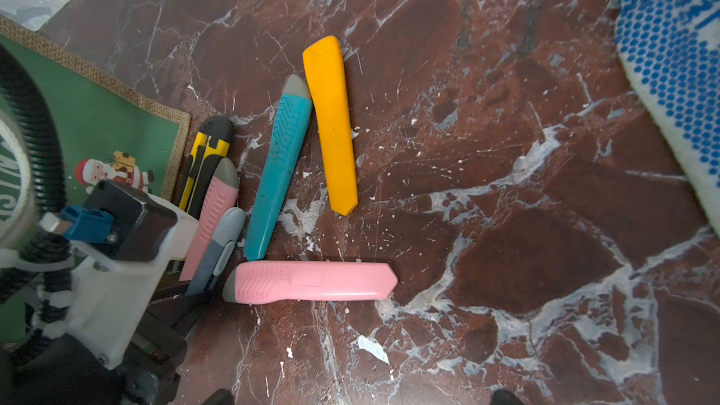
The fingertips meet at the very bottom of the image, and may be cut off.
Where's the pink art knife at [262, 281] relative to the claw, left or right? I'd say left.
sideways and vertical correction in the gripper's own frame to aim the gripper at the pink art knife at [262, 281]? Shift 0.082 metres left and 0.044 metres down.
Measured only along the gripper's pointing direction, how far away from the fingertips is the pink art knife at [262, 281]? 0.132 metres.
